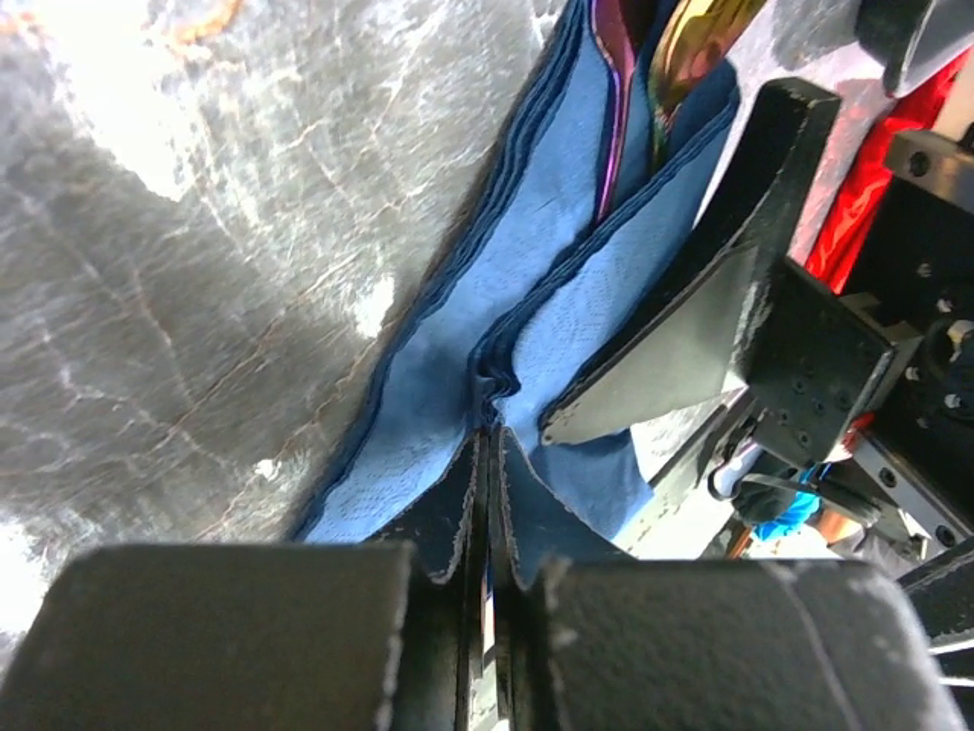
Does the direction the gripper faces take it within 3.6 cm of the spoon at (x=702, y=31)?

No.

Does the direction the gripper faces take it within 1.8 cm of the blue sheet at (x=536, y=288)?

No.

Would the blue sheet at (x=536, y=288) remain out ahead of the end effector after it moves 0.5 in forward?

Yes.

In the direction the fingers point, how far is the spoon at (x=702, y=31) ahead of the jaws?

~6.5 cm.

